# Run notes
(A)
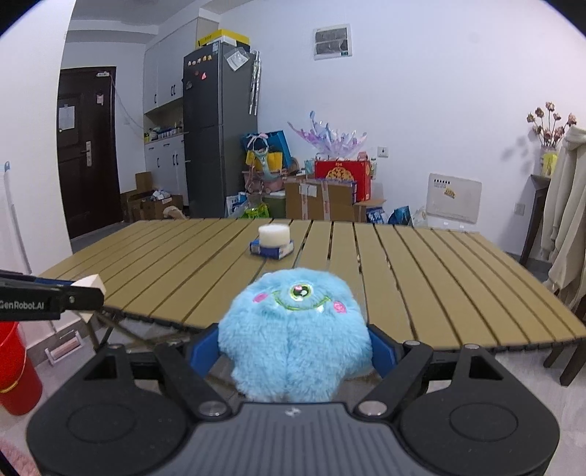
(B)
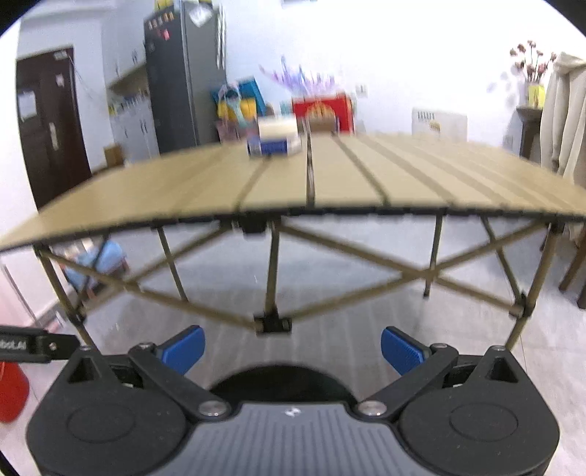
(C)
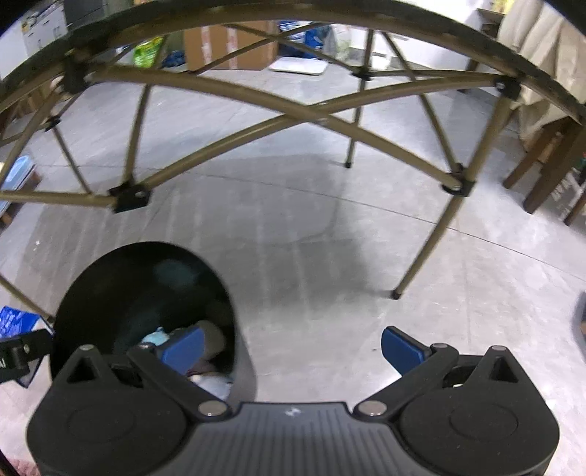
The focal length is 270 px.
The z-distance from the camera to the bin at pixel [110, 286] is 0.9 feet.
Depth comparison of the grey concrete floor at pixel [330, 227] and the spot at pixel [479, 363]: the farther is the grey concrete floor at pixel [330, 227].
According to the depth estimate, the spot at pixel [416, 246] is 2.1 feet from the camera.
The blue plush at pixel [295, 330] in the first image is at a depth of 0.4 feet.
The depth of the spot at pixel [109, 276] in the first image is 1.5 feet.
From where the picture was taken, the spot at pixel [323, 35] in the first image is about 5.9 feet away.
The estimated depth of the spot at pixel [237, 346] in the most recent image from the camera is 0.7 feet.
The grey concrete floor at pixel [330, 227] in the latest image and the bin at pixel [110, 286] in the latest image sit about 1.6 feet from each other.
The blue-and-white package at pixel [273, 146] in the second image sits 1.3 feet from the camera.
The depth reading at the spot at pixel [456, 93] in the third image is 4.6 feet.
